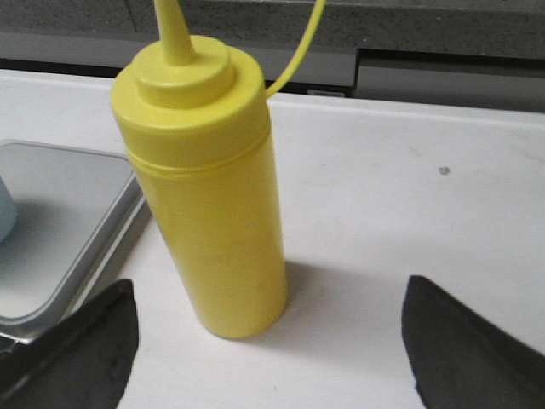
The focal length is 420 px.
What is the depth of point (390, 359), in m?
0.247
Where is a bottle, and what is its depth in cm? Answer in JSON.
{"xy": [190, 106], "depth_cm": 15.0}
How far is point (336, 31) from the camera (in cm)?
37.6
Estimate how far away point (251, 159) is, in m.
0.169
